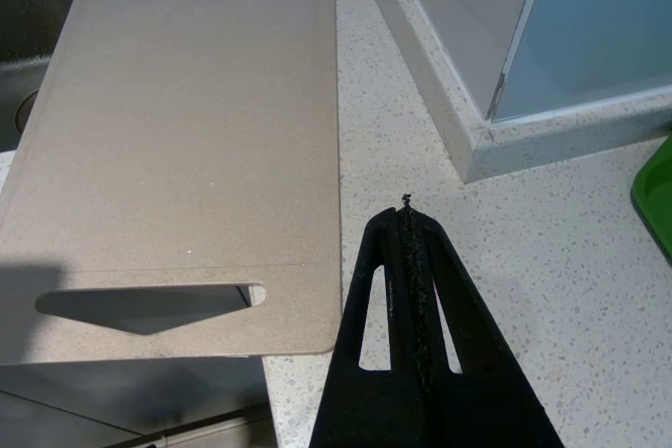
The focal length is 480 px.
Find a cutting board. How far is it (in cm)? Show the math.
Pixel: (168, 203)
Edge pixels: (9, 174), (338, 167)
Size in the image = √((338 − 9)² + (174 − 167)²) = 329 px
True size ≈ 25.5 cm
Distance from the camera = focal length × true size ÷ size in the image = 480 × 25.5 ÷ 329 = 37.2 cm
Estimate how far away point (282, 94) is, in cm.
40.4
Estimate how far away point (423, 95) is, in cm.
39.5
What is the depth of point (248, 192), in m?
0.357
